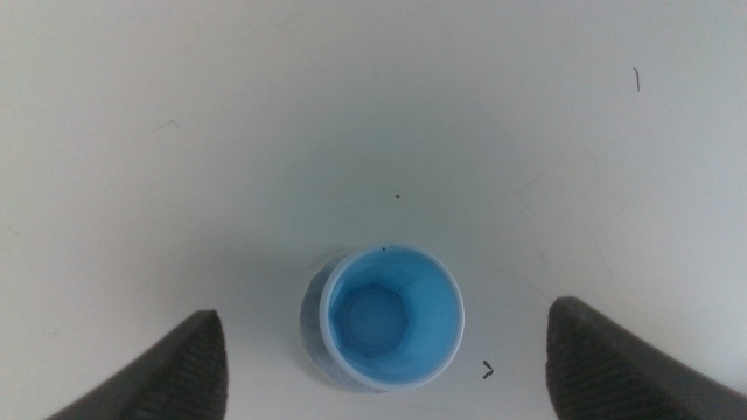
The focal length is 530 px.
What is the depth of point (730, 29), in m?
0.444
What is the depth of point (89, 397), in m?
0.082
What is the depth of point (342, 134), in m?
0.369
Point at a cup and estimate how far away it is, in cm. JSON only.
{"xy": [382, 309], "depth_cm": 32.7}
